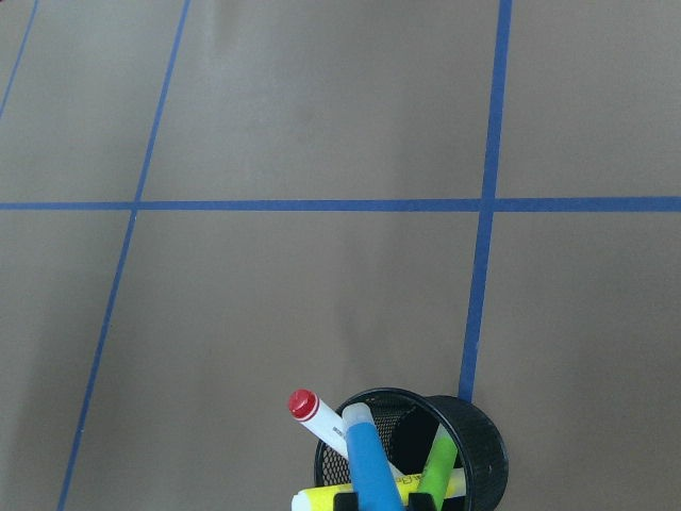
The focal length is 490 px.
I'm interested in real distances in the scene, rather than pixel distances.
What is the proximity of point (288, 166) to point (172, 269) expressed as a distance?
166 mm

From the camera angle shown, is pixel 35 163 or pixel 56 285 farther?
pixel 35 163

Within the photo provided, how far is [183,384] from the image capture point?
466 mm

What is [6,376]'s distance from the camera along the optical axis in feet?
2.023

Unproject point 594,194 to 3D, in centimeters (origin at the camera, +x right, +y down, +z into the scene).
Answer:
(17.0, -4.0, 32.8)

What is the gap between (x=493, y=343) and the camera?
33.7cm

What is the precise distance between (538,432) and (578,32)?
0.285 metres

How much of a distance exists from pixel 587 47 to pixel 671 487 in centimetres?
29.1

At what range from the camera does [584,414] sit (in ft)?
0.984

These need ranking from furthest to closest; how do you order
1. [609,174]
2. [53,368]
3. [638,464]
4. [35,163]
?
[35,163]
[53,368]
[609,174]
[638,464]

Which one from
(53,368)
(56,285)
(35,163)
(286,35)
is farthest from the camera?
(35,163)

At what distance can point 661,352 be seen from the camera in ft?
0.947

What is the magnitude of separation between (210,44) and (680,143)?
19.17 inches

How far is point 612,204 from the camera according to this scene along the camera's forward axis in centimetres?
32.1

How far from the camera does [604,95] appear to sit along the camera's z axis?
1.115 ft

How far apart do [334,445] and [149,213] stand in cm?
39.5

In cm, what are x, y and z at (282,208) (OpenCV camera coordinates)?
(-5.4, -4.3, 45.9)

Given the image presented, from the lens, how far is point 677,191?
1.000 ft

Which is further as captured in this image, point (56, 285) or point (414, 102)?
point (56, 285)

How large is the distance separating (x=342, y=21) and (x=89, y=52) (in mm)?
436

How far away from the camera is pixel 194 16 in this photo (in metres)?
0.604

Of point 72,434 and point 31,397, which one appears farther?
point 31,397

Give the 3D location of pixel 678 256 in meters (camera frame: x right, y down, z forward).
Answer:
(0.205, 0.001, 0.296)
